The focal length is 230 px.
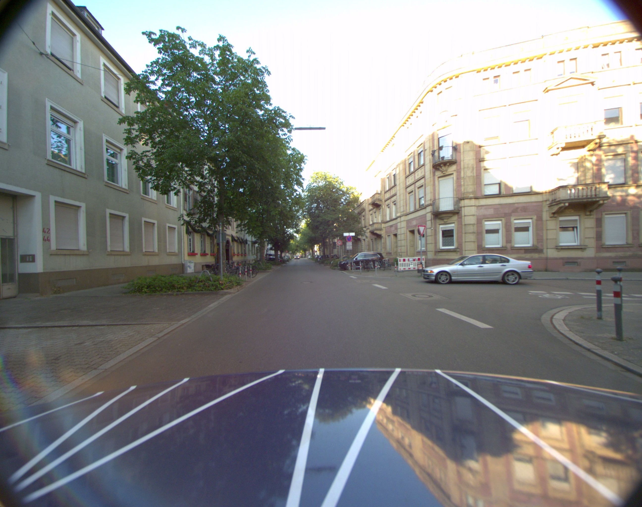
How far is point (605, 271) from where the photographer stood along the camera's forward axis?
13.6 meters

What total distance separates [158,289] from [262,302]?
194 inches

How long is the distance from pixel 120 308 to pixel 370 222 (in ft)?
97.2

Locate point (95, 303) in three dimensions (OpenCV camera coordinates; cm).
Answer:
(-810, 169, 805)

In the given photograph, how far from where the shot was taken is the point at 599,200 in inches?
502

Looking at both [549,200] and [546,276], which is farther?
[549,200]

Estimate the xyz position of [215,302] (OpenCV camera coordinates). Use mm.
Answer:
(-3990, 1740, 8421)

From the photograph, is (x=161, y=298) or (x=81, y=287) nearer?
(x=161, y=298)

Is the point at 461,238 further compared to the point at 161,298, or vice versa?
the point at 461,238

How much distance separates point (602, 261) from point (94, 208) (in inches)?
1098

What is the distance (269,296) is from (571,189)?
1805cm

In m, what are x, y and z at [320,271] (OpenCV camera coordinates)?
(-0.13, 1.55, 22.28)

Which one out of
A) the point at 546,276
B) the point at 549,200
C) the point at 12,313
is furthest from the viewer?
the point at 549,200

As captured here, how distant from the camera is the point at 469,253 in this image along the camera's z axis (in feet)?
51.2

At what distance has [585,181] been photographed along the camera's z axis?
45.0 ft

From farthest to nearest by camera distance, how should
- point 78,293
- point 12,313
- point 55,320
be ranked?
point 78,293 → point 12,313 → point 55,320

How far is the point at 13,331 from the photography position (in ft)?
17.0

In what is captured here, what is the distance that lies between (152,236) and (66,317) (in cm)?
994

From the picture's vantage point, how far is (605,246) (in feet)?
45.2

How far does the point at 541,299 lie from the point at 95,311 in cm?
1438

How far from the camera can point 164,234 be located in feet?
52.2

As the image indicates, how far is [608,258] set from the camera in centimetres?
1354

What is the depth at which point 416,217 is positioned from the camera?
19941 millimetres
